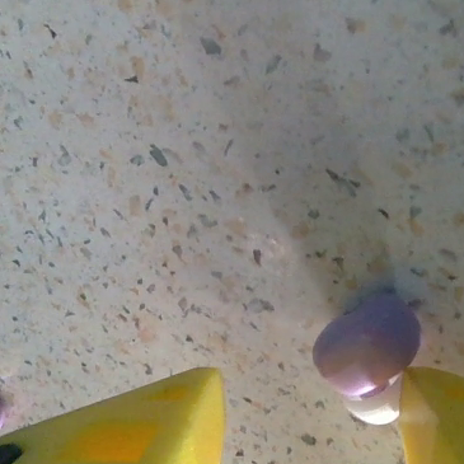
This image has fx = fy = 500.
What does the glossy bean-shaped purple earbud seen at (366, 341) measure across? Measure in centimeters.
Around 2.1 cm
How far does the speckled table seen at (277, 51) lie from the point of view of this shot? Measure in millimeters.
Around 86 mm
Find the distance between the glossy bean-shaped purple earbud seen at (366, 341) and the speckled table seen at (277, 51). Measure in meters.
Around 0.054 m
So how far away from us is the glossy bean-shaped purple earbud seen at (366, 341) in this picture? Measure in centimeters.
Around 9.1 cm
